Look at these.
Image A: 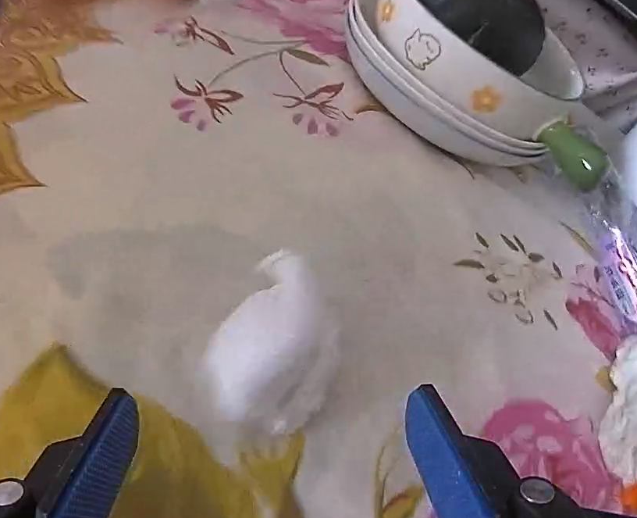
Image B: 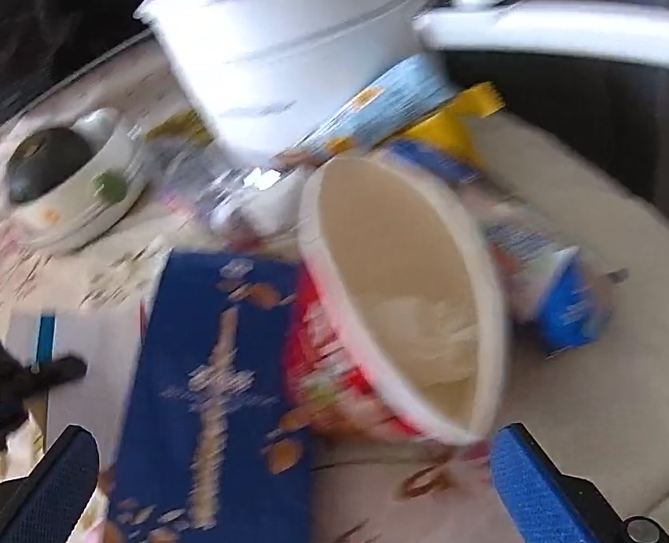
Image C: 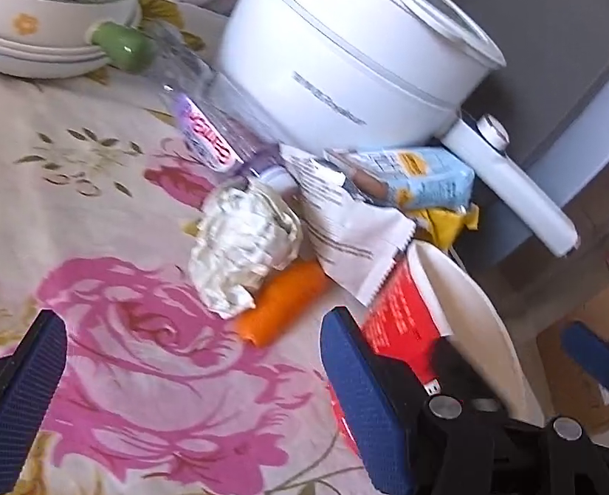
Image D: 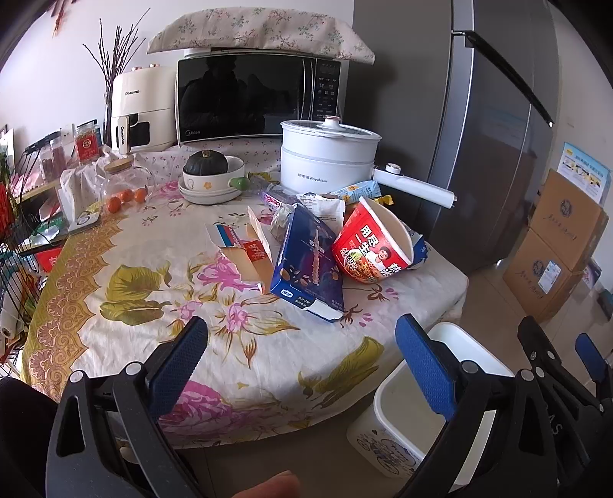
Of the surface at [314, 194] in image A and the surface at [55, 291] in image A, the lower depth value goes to the surface at [55, 291] in image A.
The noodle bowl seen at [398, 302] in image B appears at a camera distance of 0.168 m.
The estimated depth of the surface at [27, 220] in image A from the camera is 0.176 m.
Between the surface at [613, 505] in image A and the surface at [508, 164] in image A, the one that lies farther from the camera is the surface at [508, 164] in image A.
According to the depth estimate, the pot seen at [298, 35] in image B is 0.295 m from the camera.
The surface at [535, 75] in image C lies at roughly 0.489 m from the camera.
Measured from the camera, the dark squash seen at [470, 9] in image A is 0.237 m away.
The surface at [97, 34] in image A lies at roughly 0.253 m from the camera.
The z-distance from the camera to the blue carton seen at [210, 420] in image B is 0.210 m.
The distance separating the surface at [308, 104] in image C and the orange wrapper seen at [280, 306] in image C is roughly 0.157 m.
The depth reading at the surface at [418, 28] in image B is 0.326 m.
